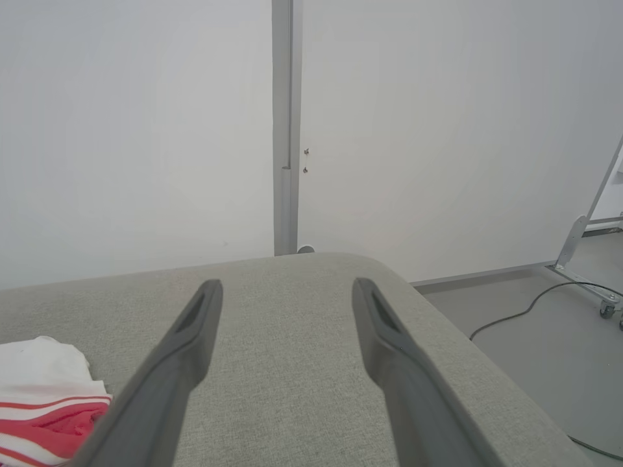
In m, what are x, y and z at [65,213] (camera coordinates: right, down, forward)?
(-0.407, -0.034, 0.487)

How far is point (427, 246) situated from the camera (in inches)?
34.28

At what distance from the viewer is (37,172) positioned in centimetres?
44.7

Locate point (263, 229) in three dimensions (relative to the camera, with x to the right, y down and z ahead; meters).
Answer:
(-0.099, -0.007, 0.647)

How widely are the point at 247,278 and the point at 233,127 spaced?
0.273 metres

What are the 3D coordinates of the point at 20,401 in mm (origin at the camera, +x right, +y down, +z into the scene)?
(-212, 124, 206)

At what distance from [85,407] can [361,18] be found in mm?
667

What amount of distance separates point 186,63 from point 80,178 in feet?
0.815

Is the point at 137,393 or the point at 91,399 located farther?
the point at 91,399

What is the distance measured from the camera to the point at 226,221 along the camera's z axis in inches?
23.89

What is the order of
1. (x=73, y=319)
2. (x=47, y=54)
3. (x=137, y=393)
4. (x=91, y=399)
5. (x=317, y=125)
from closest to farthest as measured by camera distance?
(x=137, y=393)
(x=91, y=399)
(x=73, y=319)
(x=47, y=54)
(x=317, y=125)

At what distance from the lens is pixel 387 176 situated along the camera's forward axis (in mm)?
733

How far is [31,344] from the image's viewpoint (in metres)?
0.252

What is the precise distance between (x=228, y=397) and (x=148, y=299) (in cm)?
17.5

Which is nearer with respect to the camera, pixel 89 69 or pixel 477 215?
pixel 89 69

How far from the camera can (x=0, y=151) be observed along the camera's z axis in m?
0.416

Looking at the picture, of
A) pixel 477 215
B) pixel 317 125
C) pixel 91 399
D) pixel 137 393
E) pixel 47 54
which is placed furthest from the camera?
pixel 477 215

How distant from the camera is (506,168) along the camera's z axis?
2.744ft

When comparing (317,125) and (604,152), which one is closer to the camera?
(317,125)

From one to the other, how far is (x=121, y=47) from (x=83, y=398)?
1.510ft

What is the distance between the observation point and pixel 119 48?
42.9cm

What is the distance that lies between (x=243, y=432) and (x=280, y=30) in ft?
1.820

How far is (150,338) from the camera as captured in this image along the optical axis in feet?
0.997
